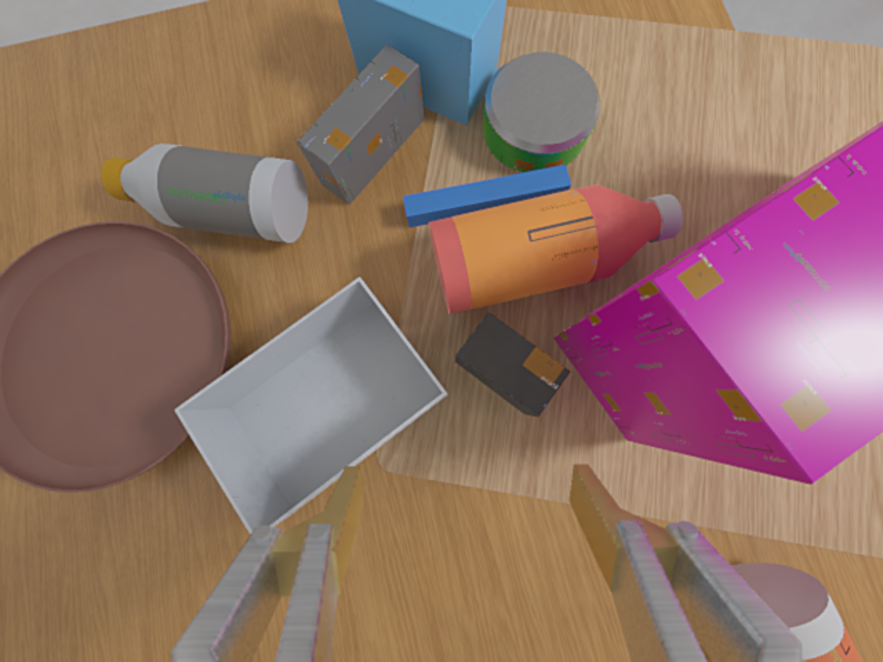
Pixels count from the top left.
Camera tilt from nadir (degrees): 10 deg
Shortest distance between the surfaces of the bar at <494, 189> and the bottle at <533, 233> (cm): 1.5 cm
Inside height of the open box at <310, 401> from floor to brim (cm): 5.3 cm
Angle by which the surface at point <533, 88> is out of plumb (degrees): 90 deg
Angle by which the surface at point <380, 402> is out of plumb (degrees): 90 deg
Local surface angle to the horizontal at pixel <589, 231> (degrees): 15 deg
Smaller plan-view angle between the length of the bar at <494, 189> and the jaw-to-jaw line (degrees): 11 deg
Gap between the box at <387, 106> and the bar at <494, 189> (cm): 3.8 cm
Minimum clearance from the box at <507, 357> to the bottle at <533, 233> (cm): 0.8 cm
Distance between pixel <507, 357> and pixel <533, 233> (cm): 7.7 cm
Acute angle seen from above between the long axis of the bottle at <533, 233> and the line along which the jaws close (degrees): 13 deg
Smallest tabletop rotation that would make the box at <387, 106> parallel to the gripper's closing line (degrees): 52 deg
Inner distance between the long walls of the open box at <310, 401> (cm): 8.6 cm
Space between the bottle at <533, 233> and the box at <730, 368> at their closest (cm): 1.2 cm
